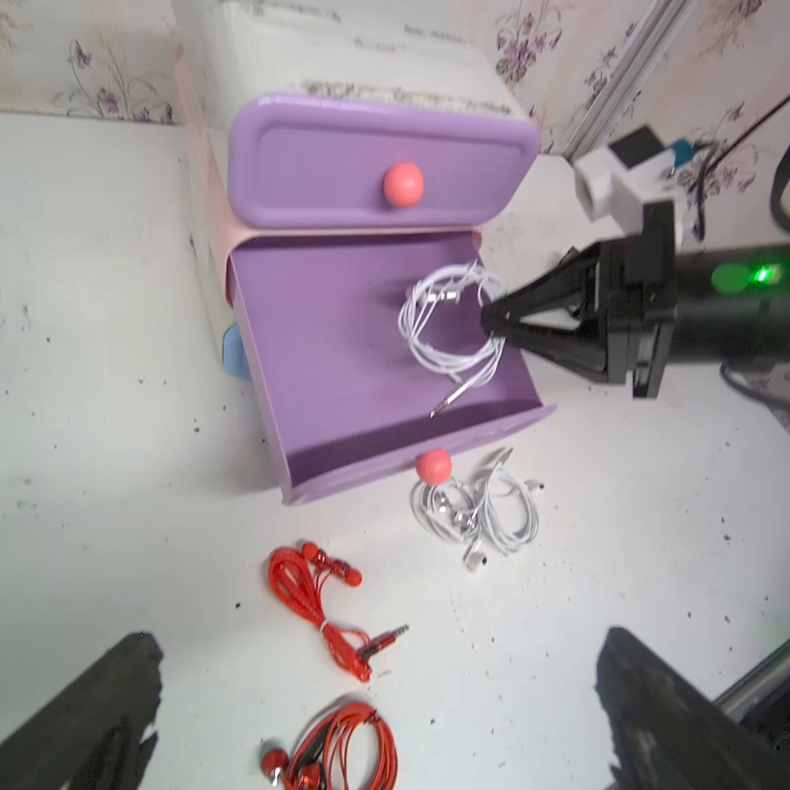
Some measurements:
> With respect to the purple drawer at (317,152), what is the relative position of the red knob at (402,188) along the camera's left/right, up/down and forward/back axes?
right by 4.6 cm, then down by 0.8 cm, then forward by 2.2 cm
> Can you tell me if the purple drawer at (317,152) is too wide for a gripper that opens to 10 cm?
no
